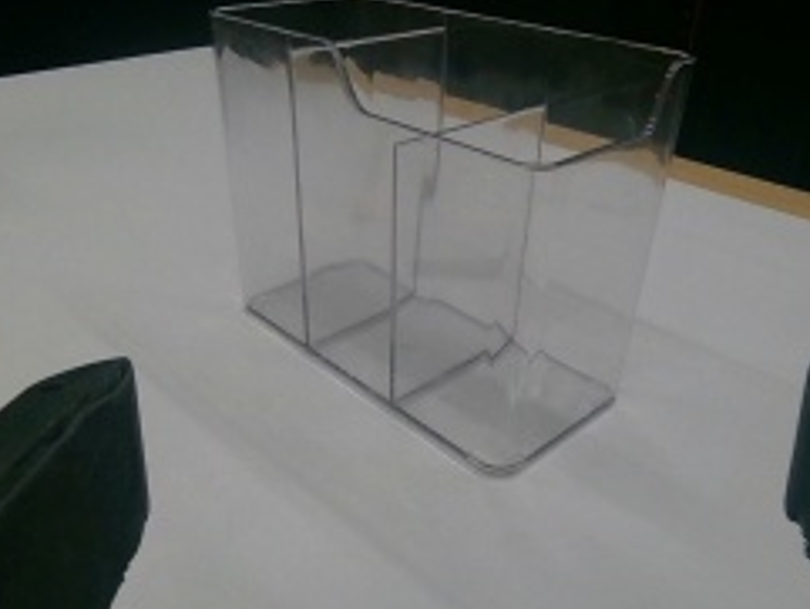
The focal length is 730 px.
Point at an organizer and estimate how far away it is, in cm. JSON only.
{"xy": [485, 250], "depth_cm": 16.6}
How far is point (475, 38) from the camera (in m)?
0.22
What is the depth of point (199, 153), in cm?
41.8
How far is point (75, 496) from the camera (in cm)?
7.2
